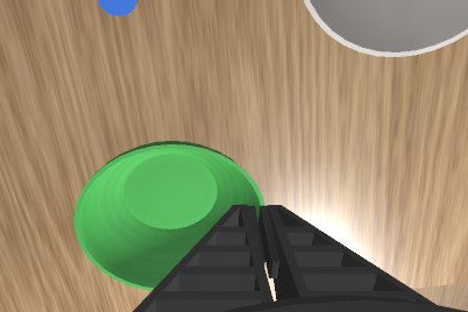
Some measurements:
Counting only the direction the gripper points, the bowl at (x=157, y=207) is ahead of the jaw tips by 8.4 in.
In the photo, the spot at (x=174, y=133) is found to the left of the gripper.
Along where the gripper points, the separation between its tips and the spot at (x=174, y=133) is 8.6 in.
